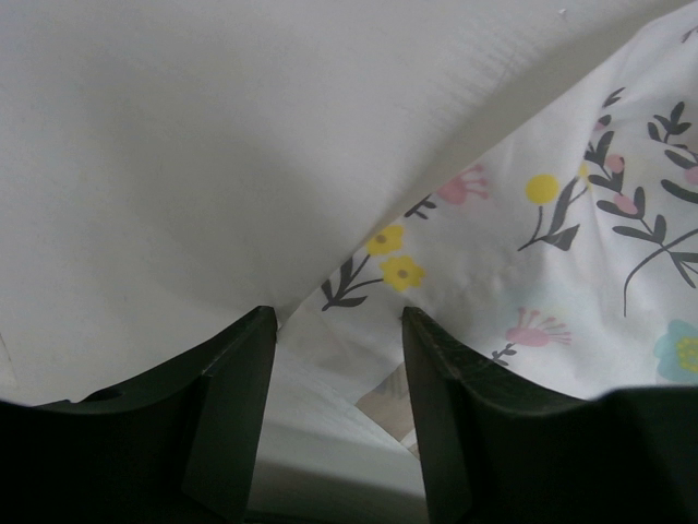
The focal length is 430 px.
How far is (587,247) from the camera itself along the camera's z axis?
13.8 centimetres

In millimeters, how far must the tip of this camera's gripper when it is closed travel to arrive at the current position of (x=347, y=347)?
15

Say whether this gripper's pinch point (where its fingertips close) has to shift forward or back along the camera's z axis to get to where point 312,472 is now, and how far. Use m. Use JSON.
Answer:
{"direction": "forward", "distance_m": 0.025}

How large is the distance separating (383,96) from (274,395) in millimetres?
114

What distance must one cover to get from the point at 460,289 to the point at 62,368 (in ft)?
0.51

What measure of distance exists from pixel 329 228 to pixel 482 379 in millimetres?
76

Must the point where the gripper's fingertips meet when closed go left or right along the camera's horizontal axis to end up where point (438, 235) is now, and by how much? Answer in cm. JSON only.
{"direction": "right", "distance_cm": 3.4}

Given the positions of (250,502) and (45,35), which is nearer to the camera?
(45,35)

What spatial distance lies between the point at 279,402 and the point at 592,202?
13.0 cm

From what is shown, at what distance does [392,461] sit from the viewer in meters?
0.17

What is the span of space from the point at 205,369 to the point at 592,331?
5.04 inches

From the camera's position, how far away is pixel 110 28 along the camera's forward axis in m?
0.13

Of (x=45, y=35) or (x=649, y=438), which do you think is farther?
(x=45, y=35)

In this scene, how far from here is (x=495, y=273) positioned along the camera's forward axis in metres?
0.14

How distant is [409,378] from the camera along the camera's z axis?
12.4 centimetres

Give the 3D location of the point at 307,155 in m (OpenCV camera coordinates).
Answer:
(-0.014, -0.036, 0.135)

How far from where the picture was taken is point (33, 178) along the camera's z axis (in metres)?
0.14

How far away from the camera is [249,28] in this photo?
0.408 ft

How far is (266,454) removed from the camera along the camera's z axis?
0.568 ft

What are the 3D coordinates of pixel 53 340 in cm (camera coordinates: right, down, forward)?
(-11.4, 2.8, 16.2)

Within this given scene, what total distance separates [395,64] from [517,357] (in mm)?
106

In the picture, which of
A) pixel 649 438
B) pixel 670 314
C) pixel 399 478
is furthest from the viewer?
pixel 399 478

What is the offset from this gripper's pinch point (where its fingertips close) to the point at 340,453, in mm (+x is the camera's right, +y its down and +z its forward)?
(1, 58, 21)

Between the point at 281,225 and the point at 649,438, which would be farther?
the point at 281,225

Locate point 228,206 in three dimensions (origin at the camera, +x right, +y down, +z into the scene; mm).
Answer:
(-41, -20, 141)

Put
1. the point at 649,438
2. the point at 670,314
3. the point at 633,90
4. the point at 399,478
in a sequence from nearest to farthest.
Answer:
the point at 649,438, the point at 633,90, the point at 670,314, the point at 399,478

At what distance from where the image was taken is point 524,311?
0.481 feet
